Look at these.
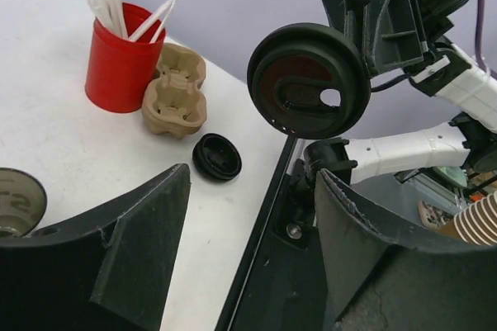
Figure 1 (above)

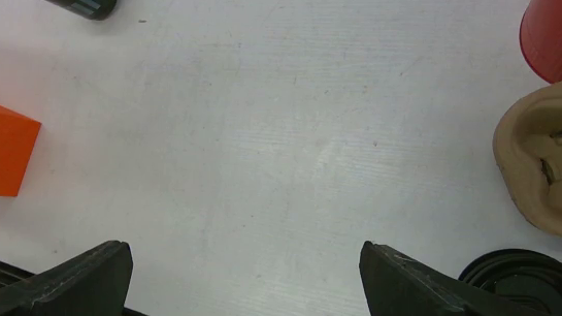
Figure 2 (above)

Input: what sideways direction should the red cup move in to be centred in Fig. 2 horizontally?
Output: left
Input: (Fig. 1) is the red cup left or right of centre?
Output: left
